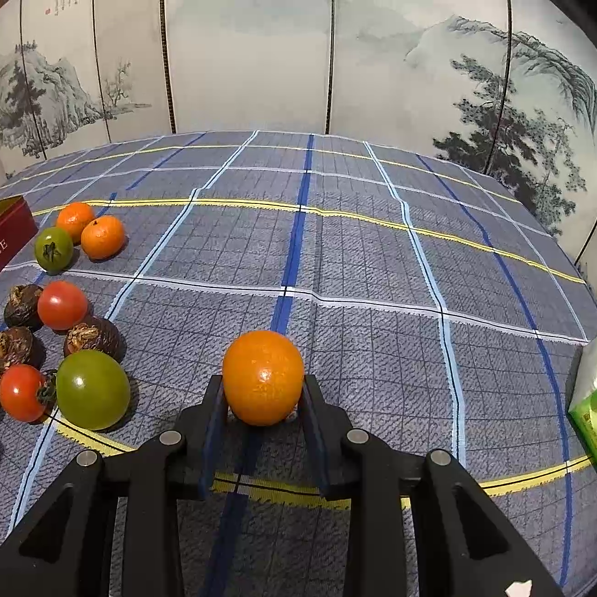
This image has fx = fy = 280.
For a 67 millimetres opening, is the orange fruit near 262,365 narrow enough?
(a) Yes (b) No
a

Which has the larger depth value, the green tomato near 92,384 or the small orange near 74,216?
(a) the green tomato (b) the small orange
b

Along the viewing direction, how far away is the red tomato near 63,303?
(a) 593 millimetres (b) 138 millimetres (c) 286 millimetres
b

